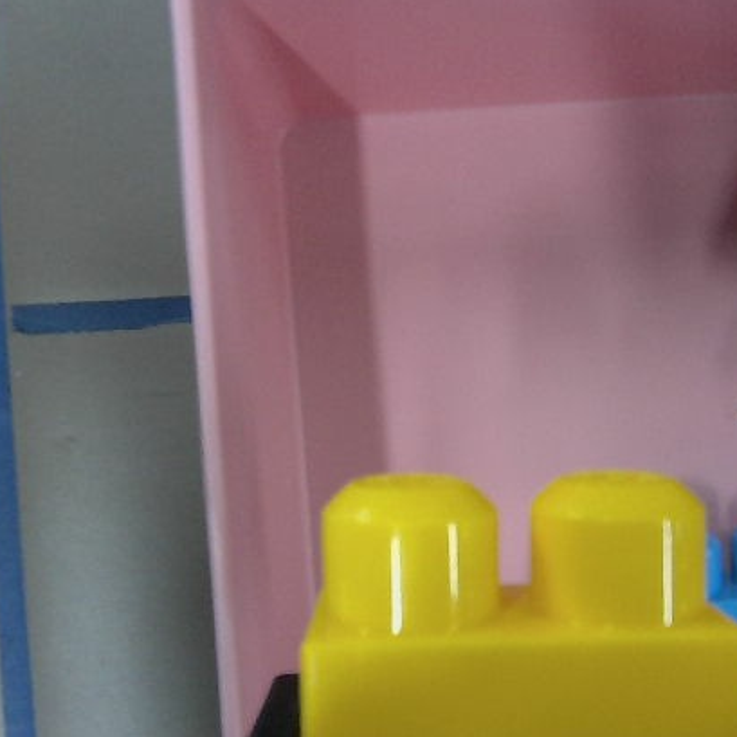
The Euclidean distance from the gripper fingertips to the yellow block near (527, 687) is 0.04m.
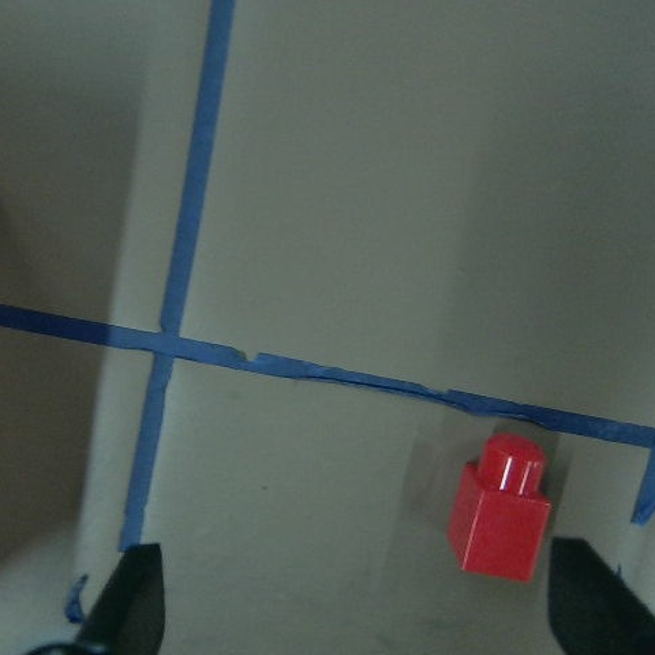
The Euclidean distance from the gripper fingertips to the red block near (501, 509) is 0.13m.
